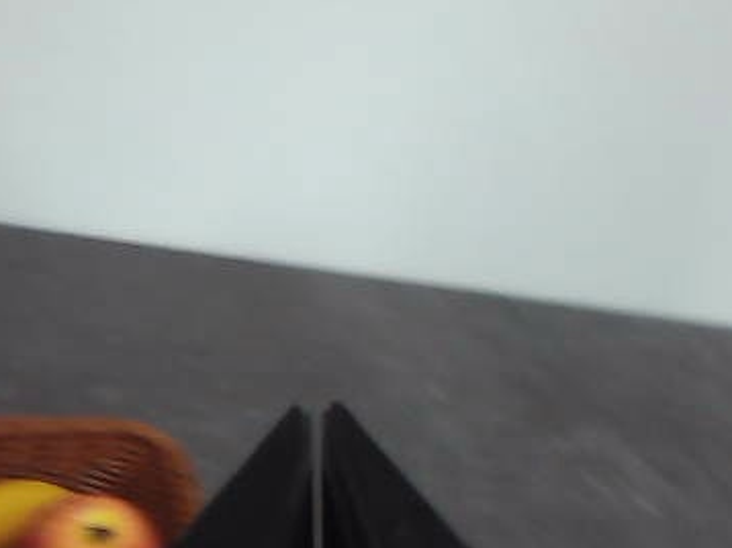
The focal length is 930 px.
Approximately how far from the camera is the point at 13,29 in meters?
0.653

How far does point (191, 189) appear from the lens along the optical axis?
77.5 cm

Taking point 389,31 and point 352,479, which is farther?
point 389,31

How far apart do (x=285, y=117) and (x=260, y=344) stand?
188mm

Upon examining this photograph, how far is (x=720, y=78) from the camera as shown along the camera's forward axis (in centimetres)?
86.2

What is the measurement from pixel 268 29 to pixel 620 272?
46.6cm

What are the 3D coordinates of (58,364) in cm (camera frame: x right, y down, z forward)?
(-20.9, 6.2, 62.9)

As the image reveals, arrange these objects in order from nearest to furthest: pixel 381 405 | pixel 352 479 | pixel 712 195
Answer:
pixel 352 479, pixel 381 405, pixel 712 195

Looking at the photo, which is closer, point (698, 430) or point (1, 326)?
point (1, 326)

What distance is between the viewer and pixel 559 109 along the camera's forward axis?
0.833 metres

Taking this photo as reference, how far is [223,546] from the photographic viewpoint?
8.7 cm

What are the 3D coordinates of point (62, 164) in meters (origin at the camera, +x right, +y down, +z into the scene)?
(-0.242, -0.087, 0.727)

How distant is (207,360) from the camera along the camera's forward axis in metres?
0.696

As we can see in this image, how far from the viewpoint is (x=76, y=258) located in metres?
0.745

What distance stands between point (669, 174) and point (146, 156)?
1.644ft

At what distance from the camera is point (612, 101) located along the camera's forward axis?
0.843 metres

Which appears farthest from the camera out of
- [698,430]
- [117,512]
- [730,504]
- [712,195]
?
[712,195]

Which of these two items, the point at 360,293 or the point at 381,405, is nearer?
the point at 381,405

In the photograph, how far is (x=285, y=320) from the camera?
2.569 feet

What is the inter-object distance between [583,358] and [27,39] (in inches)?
23.02

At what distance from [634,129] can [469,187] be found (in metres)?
0.163

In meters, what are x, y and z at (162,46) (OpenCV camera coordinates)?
(-0.156, -0.174, 0.694)

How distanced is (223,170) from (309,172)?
7.6cm
